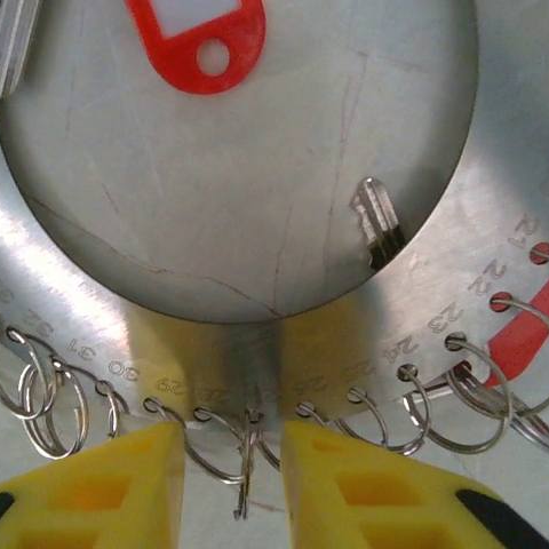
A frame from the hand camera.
(1) Tell me which way, left or right, the TCP should go for the silver plate at (x=518, y=166).
Solution: right
(2) How does the arm need to move the fingertips, in the gripper frame, to reach the red-tagged key at (x=238, y=29) in mm?
Solution: right 1 mm, up 77 mm and forward 22 mm
(3) The silver plate at (x=518, y=166) — how far ahead of the fingertips along the approach axis in mm?
Solution: approximately 14 mm
